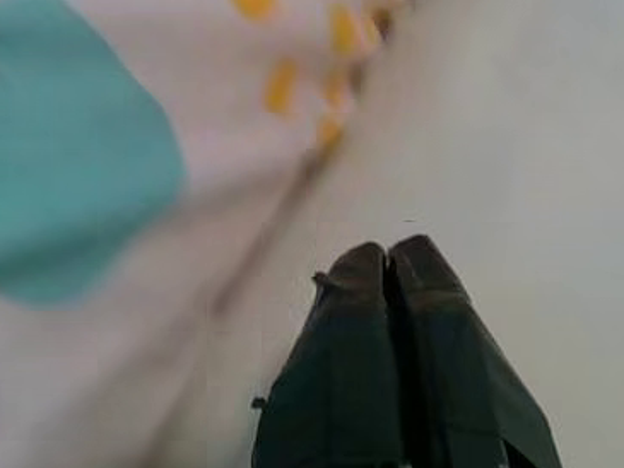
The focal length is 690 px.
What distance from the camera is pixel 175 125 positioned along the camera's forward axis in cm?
12.7

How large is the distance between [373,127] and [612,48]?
8.2 cm

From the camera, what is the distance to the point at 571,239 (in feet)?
0.553

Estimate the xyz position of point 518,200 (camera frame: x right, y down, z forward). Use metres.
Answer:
(0.053, -0.009, 0.179)

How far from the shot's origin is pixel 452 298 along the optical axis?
84mm

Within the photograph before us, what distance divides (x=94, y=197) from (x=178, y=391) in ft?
0.162

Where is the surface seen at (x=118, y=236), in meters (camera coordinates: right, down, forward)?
(-0.034, 0.000, 0.120)

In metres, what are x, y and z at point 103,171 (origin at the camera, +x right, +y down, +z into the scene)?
(-0.035, -0.011, 0.117)

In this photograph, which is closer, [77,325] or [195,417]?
[77,325]

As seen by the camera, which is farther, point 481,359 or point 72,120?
point 72,120

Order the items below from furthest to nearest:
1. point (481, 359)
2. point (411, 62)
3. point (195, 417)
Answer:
point (411, 62)
point (195, 417)
point (481, 359)

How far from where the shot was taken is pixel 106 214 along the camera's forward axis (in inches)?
4.62

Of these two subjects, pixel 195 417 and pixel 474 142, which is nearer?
pixel 195 417

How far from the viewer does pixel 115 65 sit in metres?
0.116

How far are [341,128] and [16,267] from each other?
0.358 ft

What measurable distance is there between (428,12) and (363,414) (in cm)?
19.1

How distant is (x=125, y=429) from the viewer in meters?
0.129

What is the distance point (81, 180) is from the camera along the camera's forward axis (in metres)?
0.114

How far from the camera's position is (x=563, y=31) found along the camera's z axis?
0.219 m

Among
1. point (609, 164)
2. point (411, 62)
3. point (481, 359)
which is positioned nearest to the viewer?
point (481, 359)

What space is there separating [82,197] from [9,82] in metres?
0.021

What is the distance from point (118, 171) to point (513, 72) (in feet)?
0.450

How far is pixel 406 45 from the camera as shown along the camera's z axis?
221 mm
